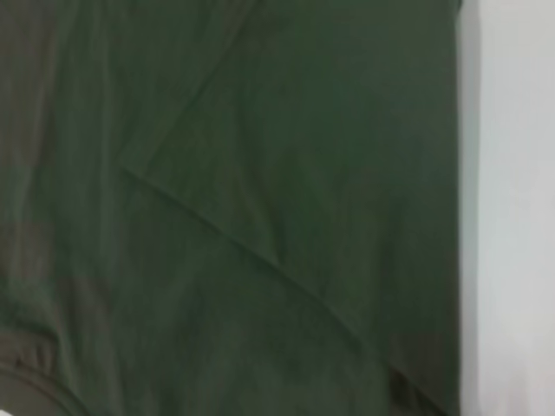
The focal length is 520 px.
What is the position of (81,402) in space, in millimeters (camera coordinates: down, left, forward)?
(100, 104, 275)

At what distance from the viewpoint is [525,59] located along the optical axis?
0.222m

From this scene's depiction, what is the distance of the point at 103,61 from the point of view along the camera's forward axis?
12.89 inches

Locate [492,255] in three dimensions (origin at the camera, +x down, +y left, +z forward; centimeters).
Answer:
(1.8, -8.4, 21.1)

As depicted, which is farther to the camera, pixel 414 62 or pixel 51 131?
pixel 51 131

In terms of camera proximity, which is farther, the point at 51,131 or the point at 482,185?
the point at 51,131

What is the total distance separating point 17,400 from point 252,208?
0.563 ft

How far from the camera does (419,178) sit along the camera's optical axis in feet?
0.752

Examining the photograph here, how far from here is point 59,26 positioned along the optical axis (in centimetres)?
35.0

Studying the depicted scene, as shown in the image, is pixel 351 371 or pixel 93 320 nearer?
pixel 351 371

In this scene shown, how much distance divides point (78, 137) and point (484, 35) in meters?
0.231

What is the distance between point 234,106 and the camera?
0.276 metres

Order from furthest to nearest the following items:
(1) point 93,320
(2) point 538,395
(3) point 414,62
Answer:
(1) point 93,320, (3) point 414,62, (2) point 538,395

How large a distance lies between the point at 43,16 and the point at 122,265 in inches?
7.58

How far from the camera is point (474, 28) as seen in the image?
23.4 cm

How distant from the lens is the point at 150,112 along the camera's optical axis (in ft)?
0.983

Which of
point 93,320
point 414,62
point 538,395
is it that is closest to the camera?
point 538,395

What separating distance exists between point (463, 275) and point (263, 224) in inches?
3.70

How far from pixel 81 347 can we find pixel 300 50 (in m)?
0.193

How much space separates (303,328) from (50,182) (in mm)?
185

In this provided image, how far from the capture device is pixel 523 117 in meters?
0.218

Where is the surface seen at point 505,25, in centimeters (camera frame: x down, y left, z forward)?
(-7.9, -9.6, 22.9)

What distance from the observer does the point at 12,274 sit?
0.314 m
